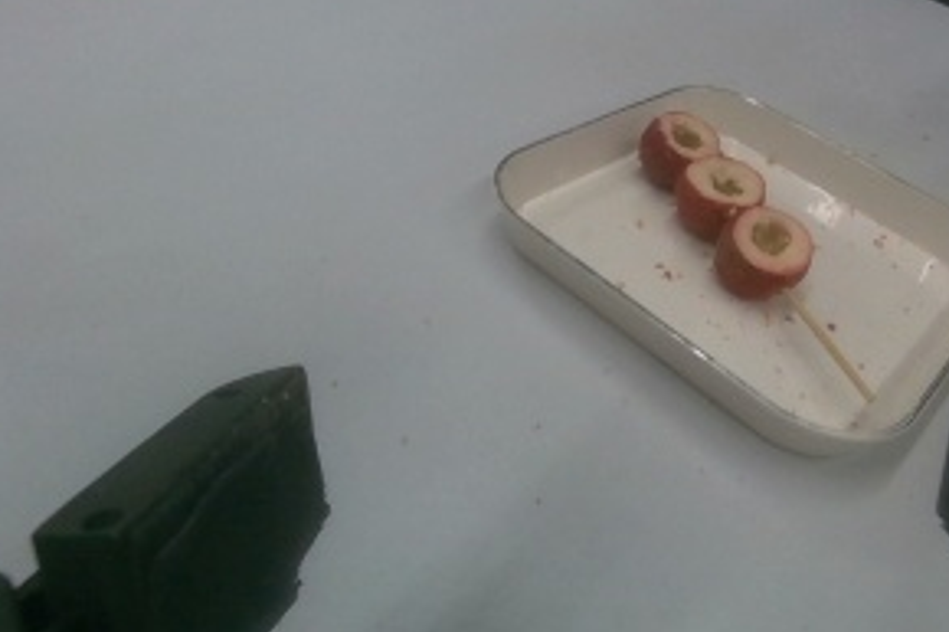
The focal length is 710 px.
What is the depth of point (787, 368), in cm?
21.7
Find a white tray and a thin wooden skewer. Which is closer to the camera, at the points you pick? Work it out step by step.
White tray: pixel (904, 286), depth ≈ 25.9 cm
Thin wooden skewer: pixel (803, 309), depth ≈ 22.8 cm
Compare the depths: 22.8 < 25.9
Answer: thin wooden skewer
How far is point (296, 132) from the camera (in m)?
0.260
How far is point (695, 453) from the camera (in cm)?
19.1
